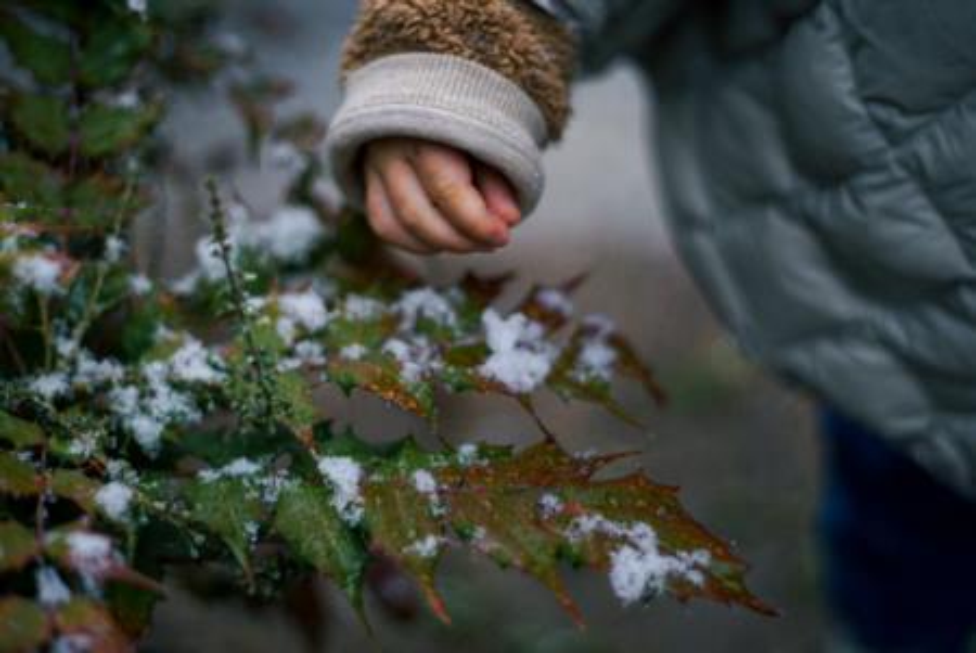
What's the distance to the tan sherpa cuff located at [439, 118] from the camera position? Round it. 25 inches
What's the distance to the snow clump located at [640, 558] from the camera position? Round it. 22 inches
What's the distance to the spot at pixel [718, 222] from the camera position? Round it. 34 inches
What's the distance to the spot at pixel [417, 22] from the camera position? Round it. 25 inches
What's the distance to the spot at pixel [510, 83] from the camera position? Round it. 26 inches
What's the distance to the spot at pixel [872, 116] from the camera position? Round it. 28 inches
